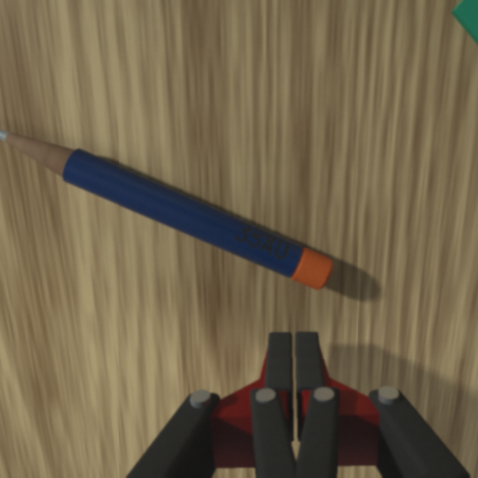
jaw tip to the pen seen at (175, 210) distance: 5.6 centimeters
vertical error from the tool axis to pixel (437, 140), wrist view: 6.4 centimeters up
tool tip to pixel (264, 18): 9.7 centimeters
pixel (437, 140) approach depth from fingertips: 1.1 centimeters
pixel (83, 79) camera range: 12.2 centimeters
left or right from the fingertips to pixel (437, 140): Right
Aim at pixel (83, 79) image vertical direction: Up
lateral correction for pixel (83, 79): 5.9 centimeters left
